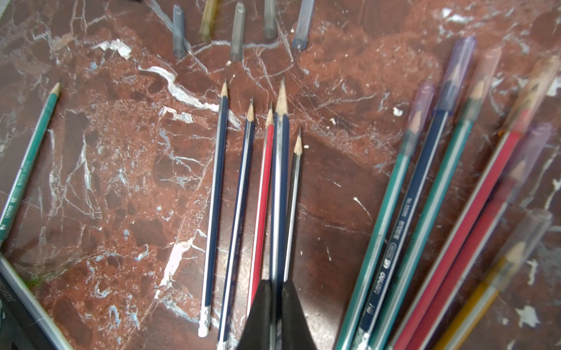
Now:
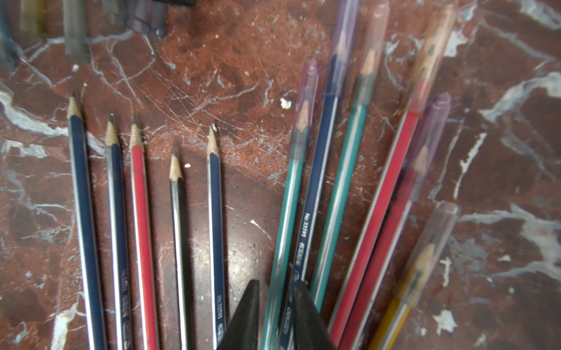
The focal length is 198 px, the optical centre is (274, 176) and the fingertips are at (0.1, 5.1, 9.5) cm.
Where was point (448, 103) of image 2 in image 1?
[549, 129]
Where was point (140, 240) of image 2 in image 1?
[261, 196]
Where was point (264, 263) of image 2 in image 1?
[360, 234]
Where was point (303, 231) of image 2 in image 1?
[404, 211]
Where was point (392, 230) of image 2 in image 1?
[486, 225]
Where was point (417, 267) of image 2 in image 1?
[508, 259]
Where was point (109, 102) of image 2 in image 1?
[250, 90]
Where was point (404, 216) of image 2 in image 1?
[499, 214]
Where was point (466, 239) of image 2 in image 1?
[554, 247]
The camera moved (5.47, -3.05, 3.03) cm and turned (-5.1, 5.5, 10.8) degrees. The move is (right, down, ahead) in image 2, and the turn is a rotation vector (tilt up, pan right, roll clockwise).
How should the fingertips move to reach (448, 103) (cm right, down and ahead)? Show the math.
Match in image 1: (549, 129)
Lens distortion: small
Without the rotation = (549, 129) rotated by (5.1, -5.5, -10.8) degrees = (494, 71)
Shift in x = 494 − 448 = 46 px
Pixels from centre = 494 − 274 = 220 px
Depth = (focal length × move right − pixels from centre × move ahead) ÷ shift = (198 × 5.47 − 220 × 3.03) ÷ 46 = (1083.06 − 666.6) ÷ 46 = 416.46 ÷ 46 = 9.1 cm
Right of the camera ≈ 8.1 cm
Down from the camera ≈ -3.1 cm
Offset = (right, down, depth) − fingertips = (8.1, -3.1, 9.1) − (0.1, 5.1, 9.5) = (8.0, -8.2, -0.4) cm
Would the fingertips close on that exact spot? no
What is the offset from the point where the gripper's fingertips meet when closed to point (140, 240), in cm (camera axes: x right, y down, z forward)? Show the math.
Match in image 1: (261, 196)
Lens distortion: small
Without the rotation = (261, 196) rotated by (5.1, -5.5, -10.8) degrees = (244, 182)
Shift in x = 244 − 140 = 104 px
Pixels from centre = 244 − 274 = -30 px
Depth = (focal length × move right − pixels from centre × move ahead) ÷ shift = (198 × 5.47 − (-30) × 3.03) ÷ 104 = (1083.06 − (-90.9)) ÷ 104 = 1173.96 ÷ 104 = 11.3 cm
Right of the camera ≈ -7.7 cm
Down from the camera ≈ 3.4 cm
Offset = (right, down, depth) − fingertips = (-7.7, 3.4, 11.3) − (0.1, 5.1, 9.5) = (-7.8, -1.7, 1.8) cm
Would the fingertips close on that exact spot? no
